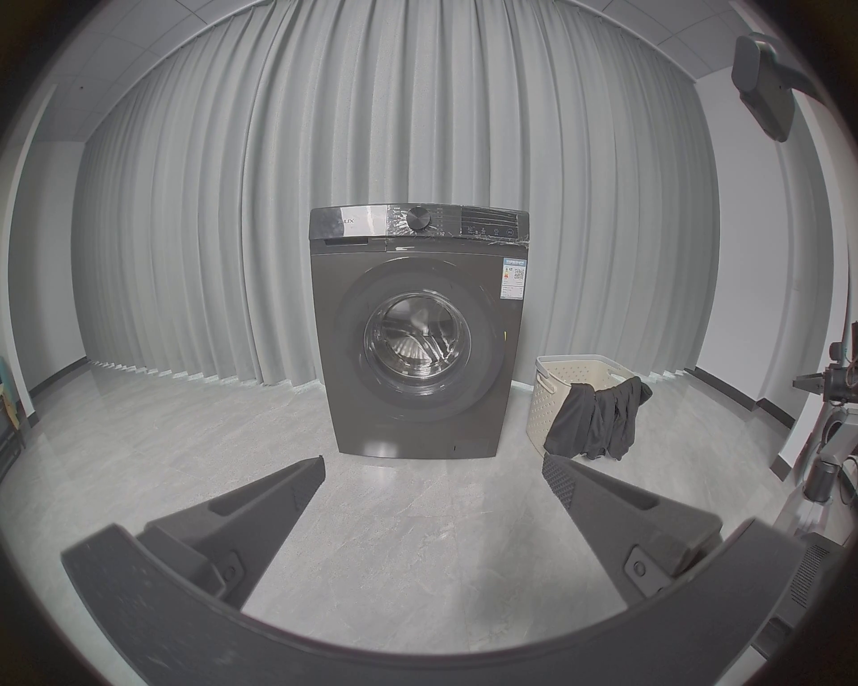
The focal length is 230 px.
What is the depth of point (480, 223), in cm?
54.9
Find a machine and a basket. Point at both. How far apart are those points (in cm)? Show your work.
Machine: pixel (418, 289), depth: about 58.7 cm
Basket: pixel (546, 394), depth: about 79.0 cm
Gap across the image: about 56.4 cm
Depth gap = 79.0 - 58.7 = 20.3 cm
Total distance = sqrt(gap across the image^2 + depth gap^2) = sqrt(56.4^2 + 20.3^2) = 59.9 cm
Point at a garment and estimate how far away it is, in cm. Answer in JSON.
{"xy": [594, 422], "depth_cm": 66.3}
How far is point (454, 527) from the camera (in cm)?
56.6
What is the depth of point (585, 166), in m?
0.913
